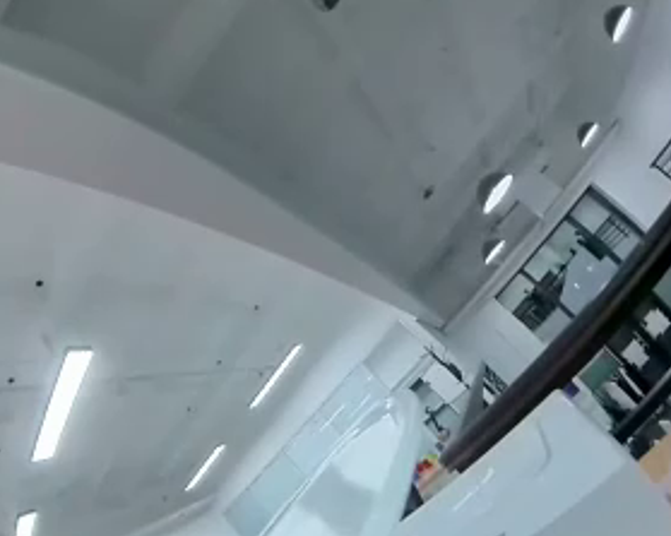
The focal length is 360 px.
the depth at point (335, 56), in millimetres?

2293 millimetres

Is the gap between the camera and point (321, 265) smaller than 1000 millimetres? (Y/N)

N

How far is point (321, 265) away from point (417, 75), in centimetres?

176 centimetres

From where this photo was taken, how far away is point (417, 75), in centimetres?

285 centimetres

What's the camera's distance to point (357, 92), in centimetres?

256 centimetres

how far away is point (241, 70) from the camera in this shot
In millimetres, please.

1943 millimetres

